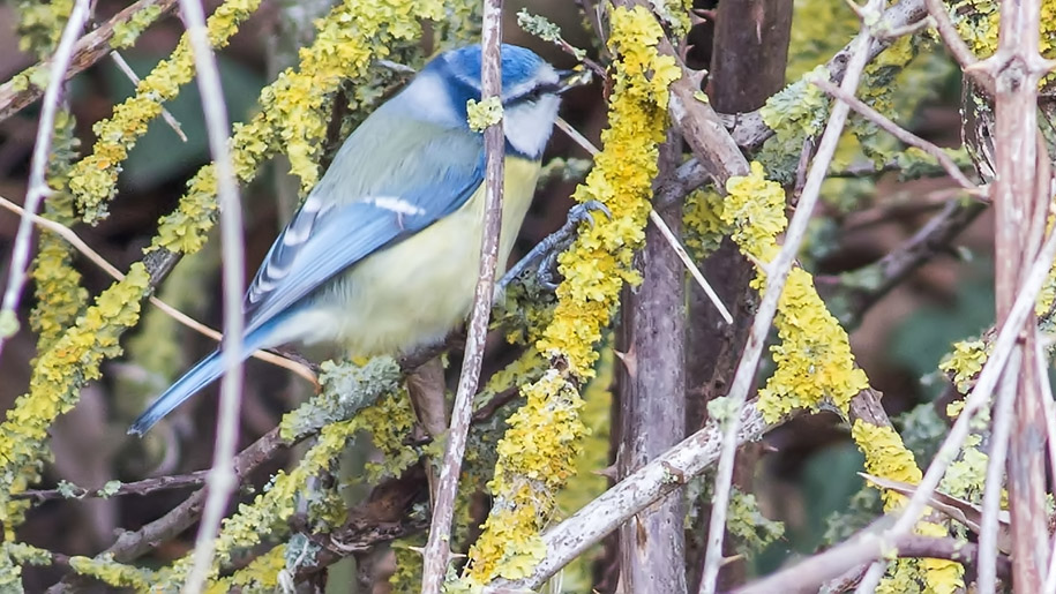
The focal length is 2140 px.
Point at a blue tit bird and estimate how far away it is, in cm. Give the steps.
Pixel: (395, 222)
Endpoints: (143, 431), (547, 66)
Apparent size = sqrt((547 - 143)^2 + (431 - 66)^2) = 544 px
Actual size ≈ 10.9 cm
Depth = focal length * actual size / apparent size = 2140 * 10.9 / 544 = 42.9 cm
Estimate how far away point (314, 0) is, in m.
0.45
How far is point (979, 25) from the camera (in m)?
0.35
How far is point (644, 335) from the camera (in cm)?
36.8
